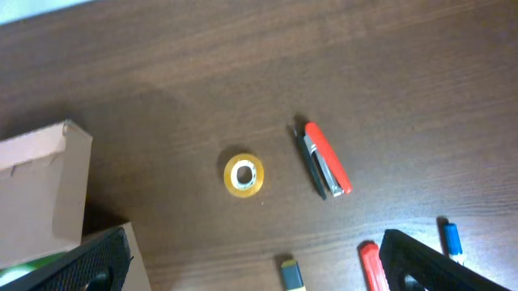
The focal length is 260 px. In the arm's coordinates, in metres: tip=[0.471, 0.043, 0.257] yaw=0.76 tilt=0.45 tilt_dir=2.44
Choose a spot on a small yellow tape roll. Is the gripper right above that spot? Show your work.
Small yellow tape roll: at (243, 176)
Where the gripper would land: (268, 174)
Offset right in the picture ≈ -0.034 m
Offset up in the picture ≈ -0.004 m
Picture right, in the arm's axes = (cos(yaw), sin(yaw)) = (cos(0.76), sin(0.76)) = (0.725, 0.689)
Picture up, in the arm's axes = (-sin(yaw), cos(yaw)) = (-0.689, 0.725)
Move = offset right × picture right + offset up × picture up = -0.034 × (0.725, 0.689) + (-0.004) × (-0.689, 0.725) = (-0.022, -0.026) m
New position = tip + move = (0.471, 0.043) + (-0.022, -0.026) = (0.449, 0.017) m
Length of the move = √((-0.022)² + (-0.026)²) = 0.034 m
Lined up (within 0.02 m)? 0.034 ≥ 0.02, so no
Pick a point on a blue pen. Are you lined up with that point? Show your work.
Blue pen: at (451, 239)
Where the gripper would land: (268, 174)
Offset right in the picture ≈ 0.236 m
Offset up in the picture ≈ -0.083 m
Picture right, in the arm's axes = (cos(yaw), sin(yaw)) = (cos(0.76), sin(0.76)) = (0.725, 0.689)
Picture up, in the arm's axes = (-sin(yaw), cos(yaw)) = (-0.689, 0.725)
Move = offset right × picture right + offset up × picture up = 0.236 × (0.725, 0.689) + (-0.083) × (-0.689, 0.725) = (0.228, 0.102) m
New position = tip + move = (0.471, 0.043) + (0.228, 0.102) = (0.699, 0.145) m
Length of the move = √(0.228² + 0.102²) = 0.250 m
Lined up (within 0.02 m)? 0.250 ≥ 0.02, so no
